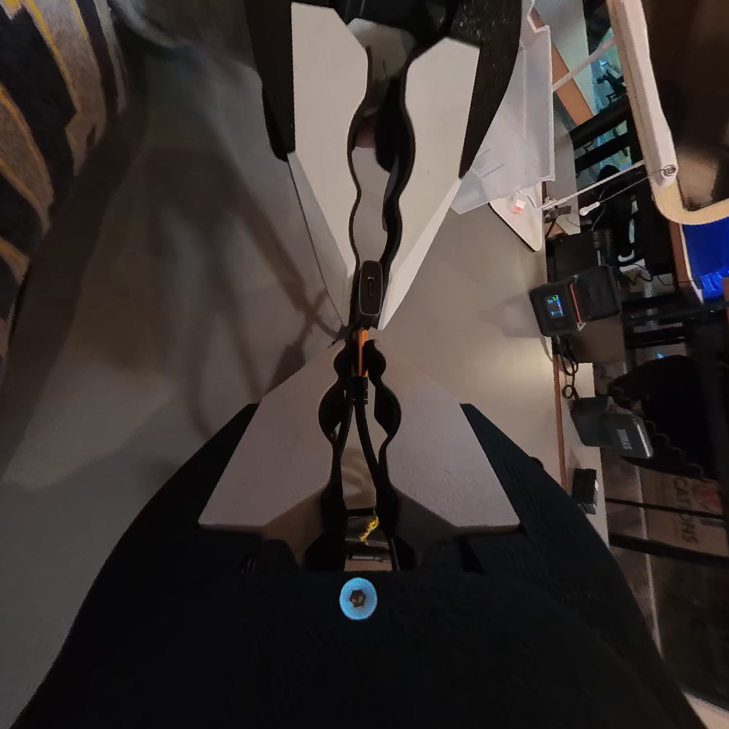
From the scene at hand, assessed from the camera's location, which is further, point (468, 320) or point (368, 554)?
point (468, 320)

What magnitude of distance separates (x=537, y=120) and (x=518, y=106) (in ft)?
0.14

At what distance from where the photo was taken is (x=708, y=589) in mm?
2679

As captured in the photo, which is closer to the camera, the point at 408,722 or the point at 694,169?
the point at 408,722

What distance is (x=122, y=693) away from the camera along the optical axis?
4.0cm

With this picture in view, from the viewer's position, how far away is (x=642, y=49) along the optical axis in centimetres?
36.7

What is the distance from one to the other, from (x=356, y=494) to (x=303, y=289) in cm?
16.2

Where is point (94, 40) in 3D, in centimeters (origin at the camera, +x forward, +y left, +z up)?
(11.2, 9.0, 10.8)

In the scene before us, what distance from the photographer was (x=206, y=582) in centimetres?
5.5

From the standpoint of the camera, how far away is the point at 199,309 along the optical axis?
0.652 ft

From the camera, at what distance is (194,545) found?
6.0 cm

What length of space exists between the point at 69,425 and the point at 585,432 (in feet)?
2.06

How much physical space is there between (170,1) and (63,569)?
268 millimetres

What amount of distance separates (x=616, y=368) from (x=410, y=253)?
3.56 m

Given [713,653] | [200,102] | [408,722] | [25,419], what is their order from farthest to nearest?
[713,653], [200,102], [25,419], [408,722]

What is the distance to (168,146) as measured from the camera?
201 mm

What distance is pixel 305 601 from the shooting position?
49 mm

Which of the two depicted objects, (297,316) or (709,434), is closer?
(297,316)

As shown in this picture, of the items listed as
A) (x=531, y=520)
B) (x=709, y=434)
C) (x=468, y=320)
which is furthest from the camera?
(x=709, y=434)

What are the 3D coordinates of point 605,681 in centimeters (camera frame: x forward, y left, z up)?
(4.1, -3.1, -4.1)

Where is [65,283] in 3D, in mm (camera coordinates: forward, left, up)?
(161, 147, 39)

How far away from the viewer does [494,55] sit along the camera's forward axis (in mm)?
118

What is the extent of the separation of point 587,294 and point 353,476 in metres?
0.45
